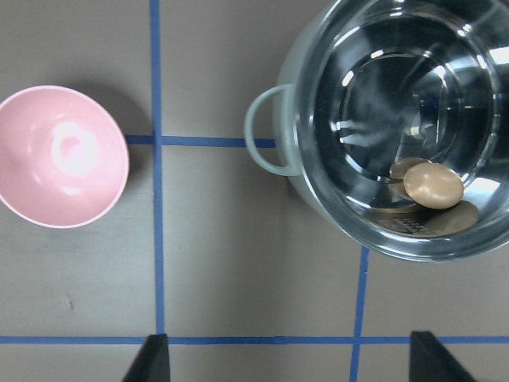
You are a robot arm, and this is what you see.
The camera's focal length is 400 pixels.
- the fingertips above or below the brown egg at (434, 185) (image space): Below.
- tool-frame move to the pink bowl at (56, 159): Left: 22 cm, then up: 7 cm, then forward: 27 cm.
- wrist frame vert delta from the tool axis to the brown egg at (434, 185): Up: 5 cm.
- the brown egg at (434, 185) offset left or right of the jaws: Right: 16 cm.
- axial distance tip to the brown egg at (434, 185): 22 cm.
